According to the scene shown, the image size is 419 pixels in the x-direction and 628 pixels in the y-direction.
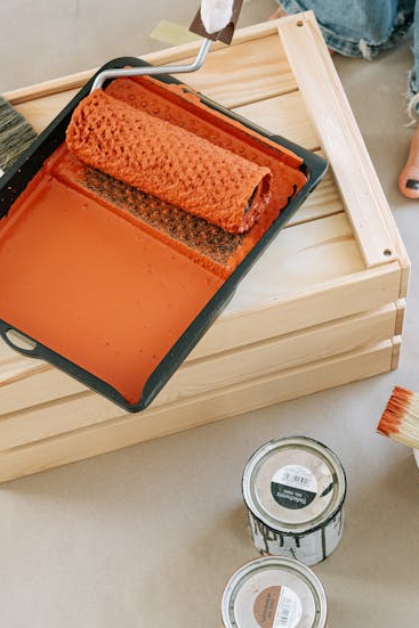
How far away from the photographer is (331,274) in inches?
43.7

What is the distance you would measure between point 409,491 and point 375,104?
2.06ft

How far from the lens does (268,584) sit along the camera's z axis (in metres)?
1.07

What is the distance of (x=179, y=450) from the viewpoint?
1.27m

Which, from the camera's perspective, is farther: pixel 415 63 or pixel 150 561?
pixel 415 63

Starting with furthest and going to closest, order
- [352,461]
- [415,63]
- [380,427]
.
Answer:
[415,63], [352,461], [380,427]

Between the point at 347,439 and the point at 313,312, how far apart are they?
0.73 feet

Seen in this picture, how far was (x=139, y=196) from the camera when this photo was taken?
1.09 m

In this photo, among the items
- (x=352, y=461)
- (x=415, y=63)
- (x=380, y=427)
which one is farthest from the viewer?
(x=415, y=63)

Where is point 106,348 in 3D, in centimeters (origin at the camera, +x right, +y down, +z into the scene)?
(-11, 4, 102)

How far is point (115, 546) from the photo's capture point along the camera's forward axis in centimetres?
121

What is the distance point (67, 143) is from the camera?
108cm

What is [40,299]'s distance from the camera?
1.04 m

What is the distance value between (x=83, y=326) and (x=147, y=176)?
6.9 inches

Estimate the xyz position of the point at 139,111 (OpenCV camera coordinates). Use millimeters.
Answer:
(-78, -227, 1093)

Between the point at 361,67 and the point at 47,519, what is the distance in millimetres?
850

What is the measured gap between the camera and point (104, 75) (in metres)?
1.12

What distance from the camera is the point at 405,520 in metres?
1.20

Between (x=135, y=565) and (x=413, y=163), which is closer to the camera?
(x=135, y=565)

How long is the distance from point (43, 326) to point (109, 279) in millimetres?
89

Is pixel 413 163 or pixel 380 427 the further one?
pixel 413 163

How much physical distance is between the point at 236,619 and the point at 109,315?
0.35m

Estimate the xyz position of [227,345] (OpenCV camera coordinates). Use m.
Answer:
(0.02, 0.04, 1.12)
